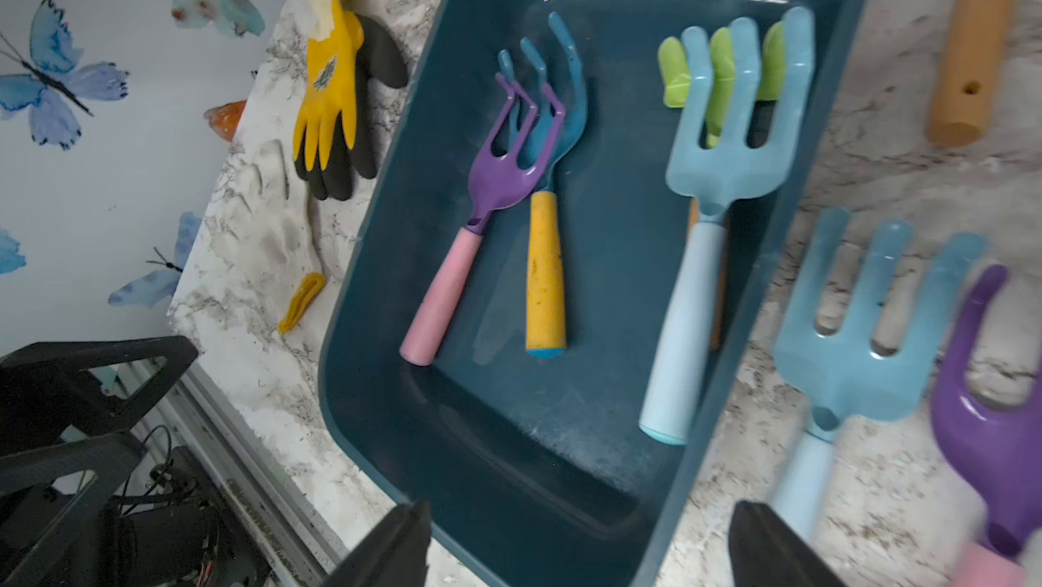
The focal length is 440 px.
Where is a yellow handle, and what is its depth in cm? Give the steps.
Location: (544, 280)
Edge pixels: (538, 192), (547, 357)
Apparent size = √((547 - 538)² + (357 - 192)²) = 165 px
Real size ≈ 10.3 cm
Depth = focal length × real size / apparent size = 440 × 10.3 / 165 = 27.5 cm
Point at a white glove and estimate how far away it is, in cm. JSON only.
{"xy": [263, 240], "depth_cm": 45.6}
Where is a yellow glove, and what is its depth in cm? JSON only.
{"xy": [328, 156], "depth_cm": 39.8}
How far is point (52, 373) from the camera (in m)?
0.232
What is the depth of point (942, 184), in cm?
21.5
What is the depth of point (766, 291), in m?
0.177
